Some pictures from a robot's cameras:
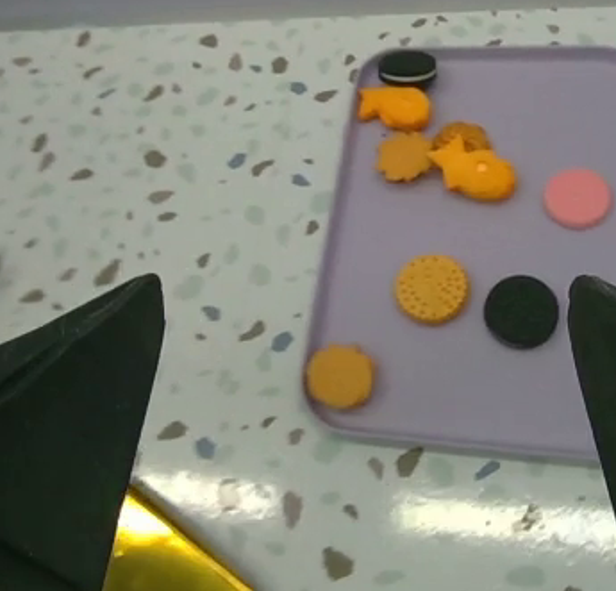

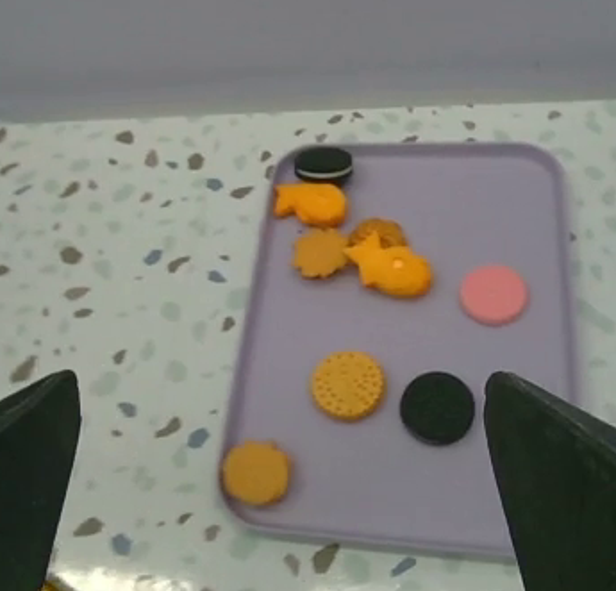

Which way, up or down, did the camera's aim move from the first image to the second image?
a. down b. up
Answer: b. up
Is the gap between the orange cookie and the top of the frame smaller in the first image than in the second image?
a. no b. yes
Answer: b. yes
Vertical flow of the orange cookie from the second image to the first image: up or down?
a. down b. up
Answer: b. up
